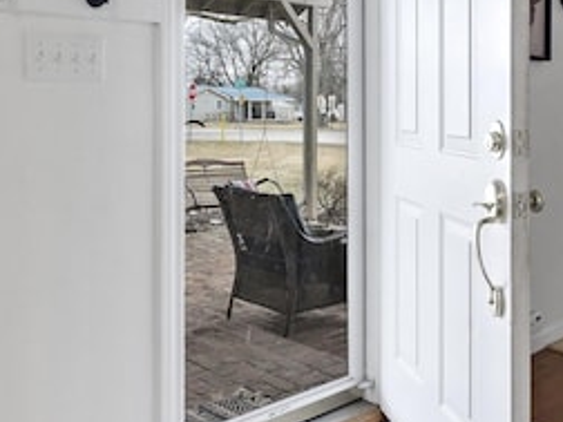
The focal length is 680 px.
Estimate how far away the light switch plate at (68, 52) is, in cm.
164.3
